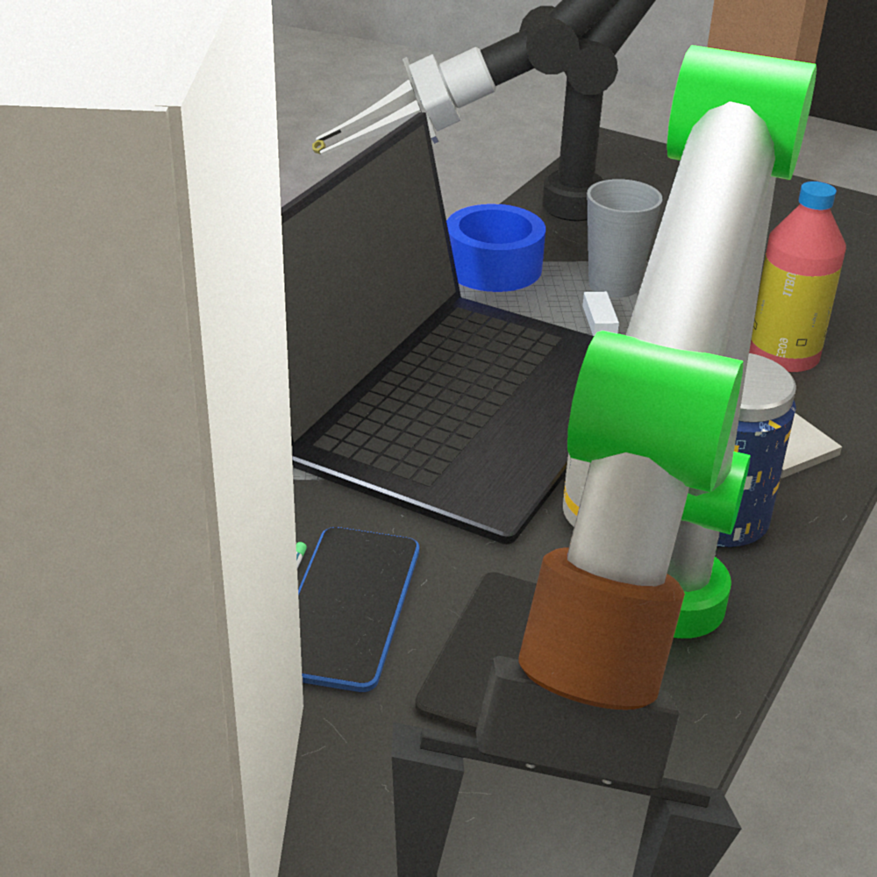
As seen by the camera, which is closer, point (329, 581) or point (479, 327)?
point (329, 581)

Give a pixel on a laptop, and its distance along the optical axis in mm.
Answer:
(416,353), 1233 mm

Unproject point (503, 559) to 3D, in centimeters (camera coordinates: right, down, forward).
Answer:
(5.0, 9.3, 102.6)

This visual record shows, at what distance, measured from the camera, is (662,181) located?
1582mm

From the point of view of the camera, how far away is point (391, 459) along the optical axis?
3.620 ft

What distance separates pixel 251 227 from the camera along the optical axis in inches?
23.12

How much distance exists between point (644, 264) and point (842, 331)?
20.6 cm

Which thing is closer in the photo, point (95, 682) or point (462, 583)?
point (95, 682)

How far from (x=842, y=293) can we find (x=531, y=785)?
0.736 m

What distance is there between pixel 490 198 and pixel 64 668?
286.3 centimetres

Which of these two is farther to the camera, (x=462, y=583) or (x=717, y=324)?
(x=462, y=583)

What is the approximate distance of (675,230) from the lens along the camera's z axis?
1.935 ft

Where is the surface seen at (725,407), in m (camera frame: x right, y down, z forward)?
(0.113, -0.012, 0.522)

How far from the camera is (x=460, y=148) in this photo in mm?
3580

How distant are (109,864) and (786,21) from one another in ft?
9.049

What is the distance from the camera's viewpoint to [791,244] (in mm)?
1186

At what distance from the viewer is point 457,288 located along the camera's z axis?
131.6 centimetres

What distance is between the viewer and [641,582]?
54.8cm

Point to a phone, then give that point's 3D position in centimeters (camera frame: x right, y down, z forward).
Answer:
(352, 606), at (-6.2, 12.2, 96.6)
